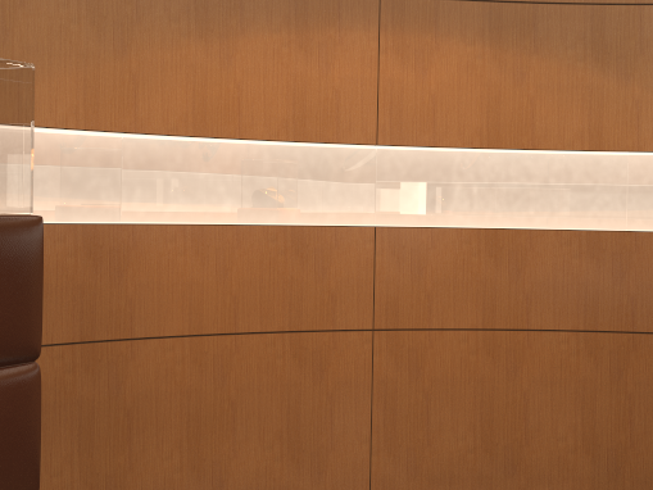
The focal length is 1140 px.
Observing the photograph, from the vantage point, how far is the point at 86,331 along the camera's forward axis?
4996 millimetres

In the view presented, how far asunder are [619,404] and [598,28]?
192 cm

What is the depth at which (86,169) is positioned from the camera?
4.97 m

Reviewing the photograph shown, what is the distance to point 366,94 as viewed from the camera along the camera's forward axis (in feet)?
18.4

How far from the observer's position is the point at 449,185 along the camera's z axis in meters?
5.72

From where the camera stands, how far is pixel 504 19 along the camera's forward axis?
225 inches

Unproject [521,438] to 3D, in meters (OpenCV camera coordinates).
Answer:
(1.00, 0.99, 5.79)

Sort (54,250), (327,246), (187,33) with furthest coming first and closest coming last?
(327,246) > (187,33) > (54,250)

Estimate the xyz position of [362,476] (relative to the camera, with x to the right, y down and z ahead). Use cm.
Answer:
(18, 115, 568)

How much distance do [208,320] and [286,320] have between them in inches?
15.7

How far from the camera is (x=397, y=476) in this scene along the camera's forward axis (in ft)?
18.8

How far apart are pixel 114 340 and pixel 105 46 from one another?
1.29 m

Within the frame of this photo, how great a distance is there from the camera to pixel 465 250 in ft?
18.8

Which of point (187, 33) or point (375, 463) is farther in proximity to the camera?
point (375, 463)

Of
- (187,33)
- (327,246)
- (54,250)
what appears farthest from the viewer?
(327,246)

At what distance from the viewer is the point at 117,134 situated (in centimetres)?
506

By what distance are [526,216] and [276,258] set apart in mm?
1304

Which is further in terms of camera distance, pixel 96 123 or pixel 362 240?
pixel 362 240

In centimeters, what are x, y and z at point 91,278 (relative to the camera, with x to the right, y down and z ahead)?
(-102, 15, 500)

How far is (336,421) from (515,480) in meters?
0.99

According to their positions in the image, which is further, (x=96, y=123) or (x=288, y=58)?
(x=288, y=58)

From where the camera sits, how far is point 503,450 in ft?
19.0

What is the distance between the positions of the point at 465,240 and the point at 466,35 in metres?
1.04
